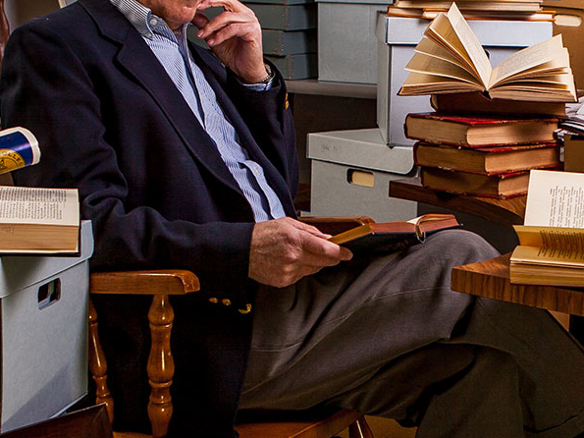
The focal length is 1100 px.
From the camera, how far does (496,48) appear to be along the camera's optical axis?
220cm

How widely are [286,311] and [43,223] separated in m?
0.48

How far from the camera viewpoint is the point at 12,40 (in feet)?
5.49

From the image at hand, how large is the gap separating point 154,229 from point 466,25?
29.4 inches

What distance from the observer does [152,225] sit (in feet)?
5.06

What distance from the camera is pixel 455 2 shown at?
2161 millimetres

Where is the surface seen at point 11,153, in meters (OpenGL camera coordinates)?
(-0.33, 0.08, -1.34)

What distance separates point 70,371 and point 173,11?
2.19 feet

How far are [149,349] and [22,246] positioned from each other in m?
0.38

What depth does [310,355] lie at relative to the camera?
1.59 m

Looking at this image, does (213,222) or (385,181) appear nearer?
(213,222)

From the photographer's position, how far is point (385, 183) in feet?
7.71

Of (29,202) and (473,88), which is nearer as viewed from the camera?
(29,202)

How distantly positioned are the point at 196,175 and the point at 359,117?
1.61 m

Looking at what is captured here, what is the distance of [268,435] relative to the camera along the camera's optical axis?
1540mm

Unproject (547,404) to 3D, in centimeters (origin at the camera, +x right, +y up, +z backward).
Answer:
(38, -28, -161)

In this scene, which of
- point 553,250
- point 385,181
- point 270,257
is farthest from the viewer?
point 385,181

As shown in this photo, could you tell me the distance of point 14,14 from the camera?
3.39m

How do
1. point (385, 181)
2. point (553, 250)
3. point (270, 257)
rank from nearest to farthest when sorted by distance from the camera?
point (553, 250) → point (270, 257) → point (385, 181)

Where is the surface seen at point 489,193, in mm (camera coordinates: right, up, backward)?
(318, 40, -1751)

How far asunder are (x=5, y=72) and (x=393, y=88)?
34.5 inches

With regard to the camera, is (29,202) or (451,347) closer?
(29,202)

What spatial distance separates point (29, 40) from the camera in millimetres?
1651
